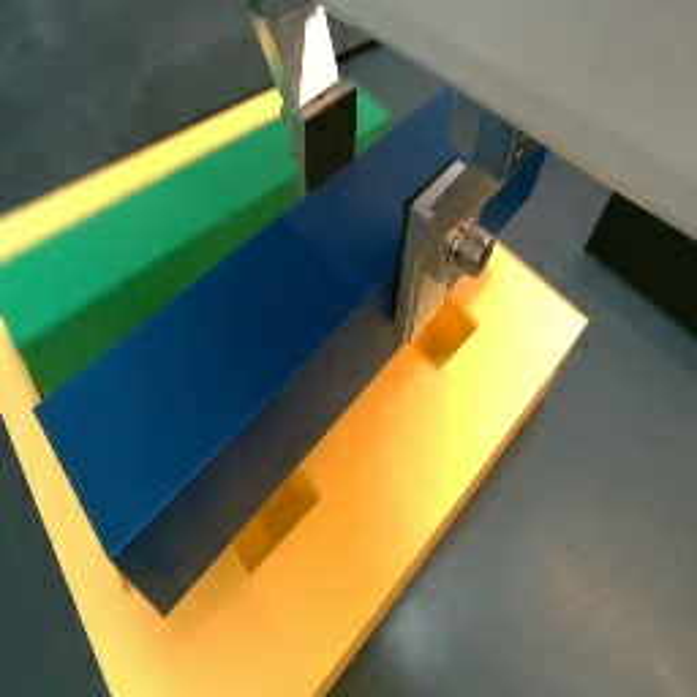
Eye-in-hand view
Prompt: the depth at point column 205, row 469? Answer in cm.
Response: 9.2 cm

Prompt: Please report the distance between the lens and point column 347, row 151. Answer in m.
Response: 0.144 m

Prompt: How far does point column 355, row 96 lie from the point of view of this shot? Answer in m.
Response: 0.136 m

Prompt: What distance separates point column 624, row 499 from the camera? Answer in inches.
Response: 9.0 in

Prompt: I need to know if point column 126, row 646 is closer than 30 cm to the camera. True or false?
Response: true

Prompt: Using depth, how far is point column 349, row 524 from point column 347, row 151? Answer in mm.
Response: 100 mm

